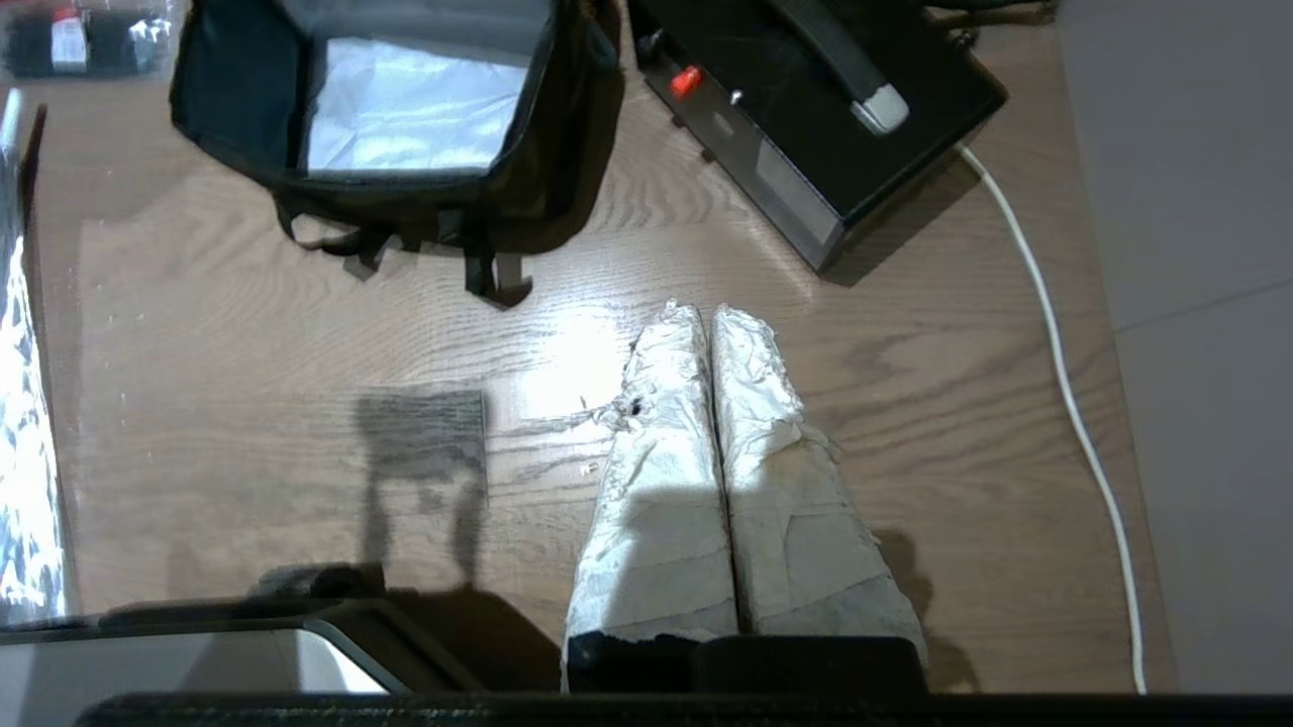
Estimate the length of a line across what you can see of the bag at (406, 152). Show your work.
Real size ≈ 32.8 cm
Opposite edges: (205, 152), (585, 152)
Size in pixels = 585 - 205 = 380 px
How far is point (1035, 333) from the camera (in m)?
0.604
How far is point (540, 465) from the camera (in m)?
0.625
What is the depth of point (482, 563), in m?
0.618
